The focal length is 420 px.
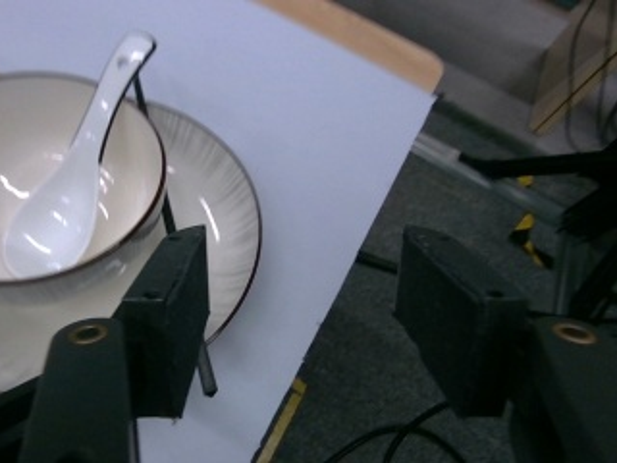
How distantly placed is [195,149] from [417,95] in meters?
0.209

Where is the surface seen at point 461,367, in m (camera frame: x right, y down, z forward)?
(0.027, 0.024, 0.077)

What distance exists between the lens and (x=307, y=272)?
255 millimetres

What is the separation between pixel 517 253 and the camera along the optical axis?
3.806 ft

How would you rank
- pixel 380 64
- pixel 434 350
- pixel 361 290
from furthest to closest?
pixel 361 290
pixel 380 64
pixel 434 350

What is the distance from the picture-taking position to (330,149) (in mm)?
311

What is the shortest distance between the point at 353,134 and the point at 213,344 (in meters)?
0.192

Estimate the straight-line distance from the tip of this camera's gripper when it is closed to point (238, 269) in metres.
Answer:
0.117

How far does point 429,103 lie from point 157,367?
1.149 feet

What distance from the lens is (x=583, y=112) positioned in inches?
58.44

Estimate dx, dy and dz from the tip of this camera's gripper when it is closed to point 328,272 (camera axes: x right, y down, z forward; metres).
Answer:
(0.014, 0.019, 0.147)

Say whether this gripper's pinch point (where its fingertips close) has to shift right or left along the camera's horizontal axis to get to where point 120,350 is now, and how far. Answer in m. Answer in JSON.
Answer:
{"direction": "left", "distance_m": 0.027}

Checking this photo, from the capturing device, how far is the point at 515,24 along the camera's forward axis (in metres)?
1.803

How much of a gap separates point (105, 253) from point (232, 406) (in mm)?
101

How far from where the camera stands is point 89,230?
19.5 centimetres

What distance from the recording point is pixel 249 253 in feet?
0.735

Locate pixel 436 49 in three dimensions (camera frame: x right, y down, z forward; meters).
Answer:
(0.462, -0.663, 1.568)

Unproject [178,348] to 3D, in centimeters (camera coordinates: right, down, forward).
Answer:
(-2.4, 2.2, 7.6)

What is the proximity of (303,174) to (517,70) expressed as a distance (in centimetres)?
163.9

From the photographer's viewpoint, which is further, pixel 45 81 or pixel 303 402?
pixel 303 402

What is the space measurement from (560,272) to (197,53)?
1138mm

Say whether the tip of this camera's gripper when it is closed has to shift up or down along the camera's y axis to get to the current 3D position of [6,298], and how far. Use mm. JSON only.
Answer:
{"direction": "down", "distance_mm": 19}

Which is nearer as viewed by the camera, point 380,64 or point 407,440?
point 380,64

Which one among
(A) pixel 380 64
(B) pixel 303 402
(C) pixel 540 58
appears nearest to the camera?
(A) pixel 380 64

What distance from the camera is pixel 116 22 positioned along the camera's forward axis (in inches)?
12.78

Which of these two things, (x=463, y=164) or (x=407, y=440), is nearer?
(x=407, y=440)

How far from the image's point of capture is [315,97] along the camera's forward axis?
0.336 m
